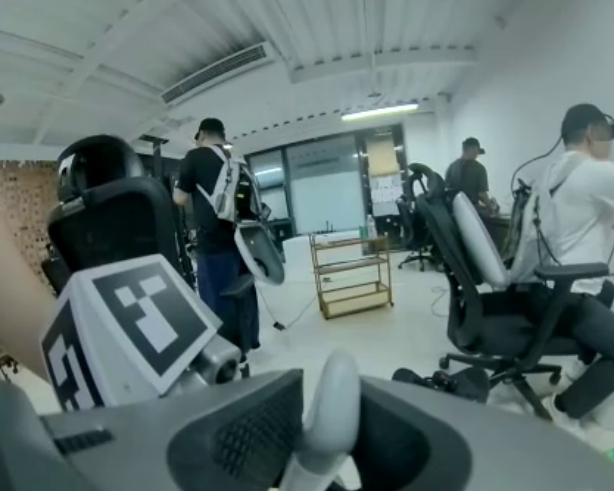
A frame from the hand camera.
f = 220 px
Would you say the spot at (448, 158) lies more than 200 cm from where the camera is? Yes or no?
yes
